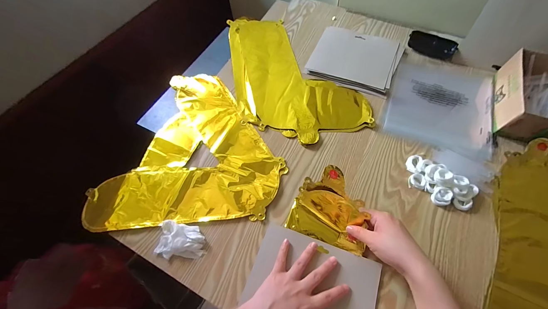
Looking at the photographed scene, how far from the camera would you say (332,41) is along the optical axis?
2.059ft

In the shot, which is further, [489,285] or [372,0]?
[372,0]

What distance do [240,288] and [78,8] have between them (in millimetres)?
918

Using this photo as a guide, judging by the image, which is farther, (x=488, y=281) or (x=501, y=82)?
(x=501, y=82)

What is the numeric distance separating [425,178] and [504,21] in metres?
0.419

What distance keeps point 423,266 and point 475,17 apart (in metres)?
0.588

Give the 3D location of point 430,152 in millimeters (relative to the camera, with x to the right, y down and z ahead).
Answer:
(313, -4, 467)

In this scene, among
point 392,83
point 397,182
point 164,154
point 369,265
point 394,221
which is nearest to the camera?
point 394,221

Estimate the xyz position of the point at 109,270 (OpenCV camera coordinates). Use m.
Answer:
(-0.581, 0.407, 0.821)

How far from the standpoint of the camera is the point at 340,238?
1.297 feet

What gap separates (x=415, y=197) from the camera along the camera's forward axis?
430 mm

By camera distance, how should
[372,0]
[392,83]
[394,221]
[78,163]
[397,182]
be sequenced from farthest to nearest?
[78,163] > [372,0] > [392,83] > [397,182] > [394,221]

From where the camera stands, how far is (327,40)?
632mm

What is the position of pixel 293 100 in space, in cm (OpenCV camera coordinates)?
(4.6, -12.7, 54.8)

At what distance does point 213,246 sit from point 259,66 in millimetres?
442

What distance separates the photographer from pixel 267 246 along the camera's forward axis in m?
0.399

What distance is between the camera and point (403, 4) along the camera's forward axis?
640mm

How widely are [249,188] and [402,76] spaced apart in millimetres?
454

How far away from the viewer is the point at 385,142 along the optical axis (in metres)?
0.487

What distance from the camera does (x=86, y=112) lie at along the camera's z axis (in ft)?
2.536

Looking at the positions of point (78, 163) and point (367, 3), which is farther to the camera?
point (78, 163)

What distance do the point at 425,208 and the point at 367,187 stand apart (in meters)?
0.104

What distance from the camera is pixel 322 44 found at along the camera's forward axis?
626mm
